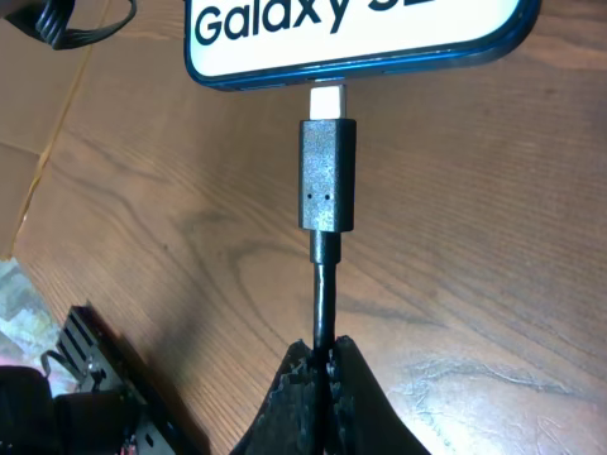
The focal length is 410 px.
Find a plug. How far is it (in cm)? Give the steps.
Position in the image: (328, 177)
Edge pixels: (326, 230), (329, 87)
Apparent size = √((329 − 326)² + (230 − 87)²) = 143 px
Actual size ≈ 3.1 cm
Depth = focal length × actual size / apparent size = 410 × 3.1 / 143 = 8.9 cm
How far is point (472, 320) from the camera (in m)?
0.25
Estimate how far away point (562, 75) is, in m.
0.25
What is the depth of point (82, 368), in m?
0.47
